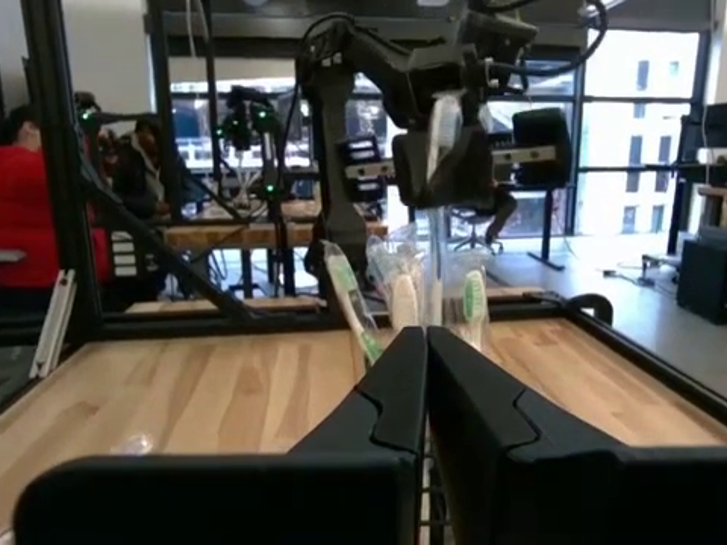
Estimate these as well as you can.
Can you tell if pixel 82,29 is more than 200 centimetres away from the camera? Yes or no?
yes
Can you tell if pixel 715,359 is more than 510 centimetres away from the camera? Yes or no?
no
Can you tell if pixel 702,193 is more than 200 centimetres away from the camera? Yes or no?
yes
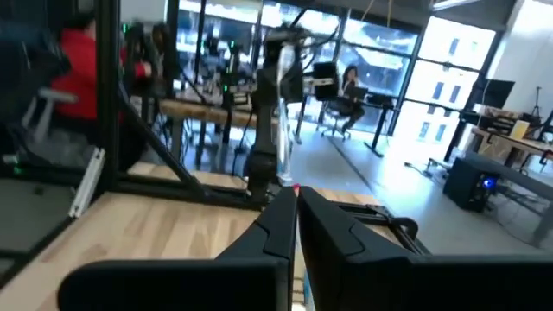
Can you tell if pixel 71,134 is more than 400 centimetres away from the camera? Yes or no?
no
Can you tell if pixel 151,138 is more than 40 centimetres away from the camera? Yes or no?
yes
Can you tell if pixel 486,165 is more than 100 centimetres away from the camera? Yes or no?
yes
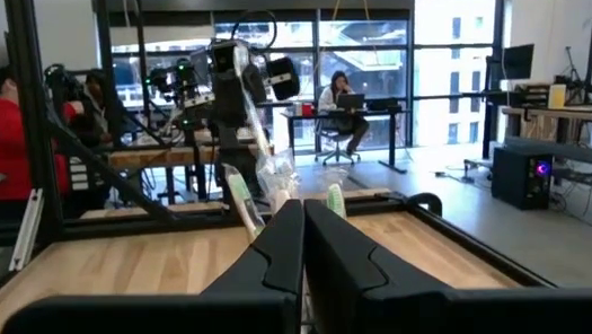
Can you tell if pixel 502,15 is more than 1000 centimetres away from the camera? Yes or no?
no
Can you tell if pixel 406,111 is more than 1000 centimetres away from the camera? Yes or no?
no
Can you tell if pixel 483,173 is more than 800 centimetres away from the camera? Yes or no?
no
